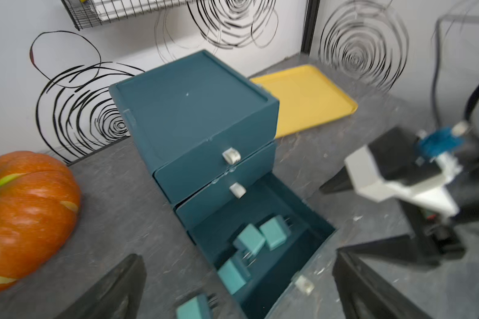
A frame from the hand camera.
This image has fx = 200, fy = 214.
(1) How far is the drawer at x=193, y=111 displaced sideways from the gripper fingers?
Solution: 6.3 cm to the left
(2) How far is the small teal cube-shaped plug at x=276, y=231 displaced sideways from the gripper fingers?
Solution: 6.7 cm to the right
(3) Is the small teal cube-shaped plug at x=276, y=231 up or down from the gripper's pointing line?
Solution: Down
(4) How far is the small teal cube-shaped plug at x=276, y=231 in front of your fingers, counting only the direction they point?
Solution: About 19.8 cm
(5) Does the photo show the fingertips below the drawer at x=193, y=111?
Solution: Yes
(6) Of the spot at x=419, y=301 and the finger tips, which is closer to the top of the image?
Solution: The finger tips
